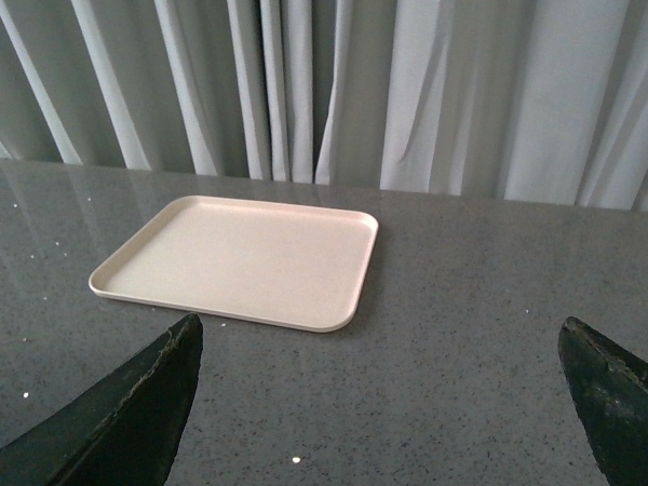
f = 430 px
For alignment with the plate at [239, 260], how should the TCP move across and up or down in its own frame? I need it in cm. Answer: Go 13.9 centimeters left and 22.3 centimeters down.
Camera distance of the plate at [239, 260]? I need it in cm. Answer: 52.3 centimeters or so.
